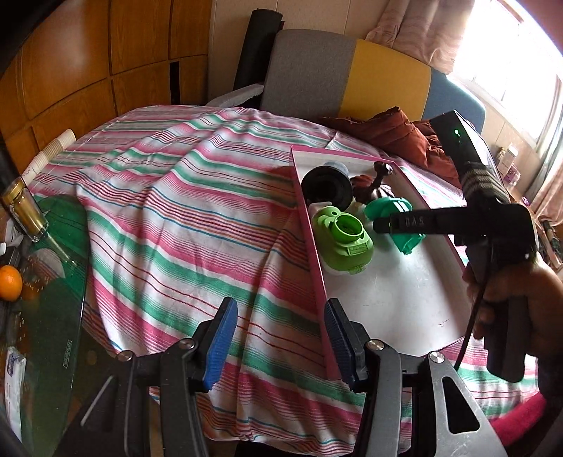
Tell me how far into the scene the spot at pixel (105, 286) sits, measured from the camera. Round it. 15 cm
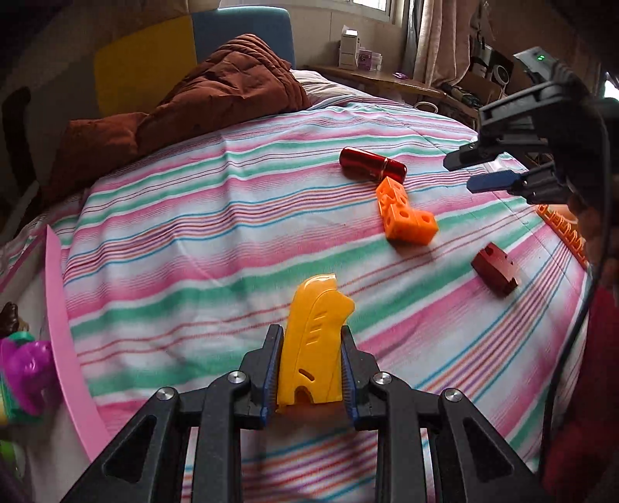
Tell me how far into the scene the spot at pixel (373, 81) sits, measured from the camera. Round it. 62 cm
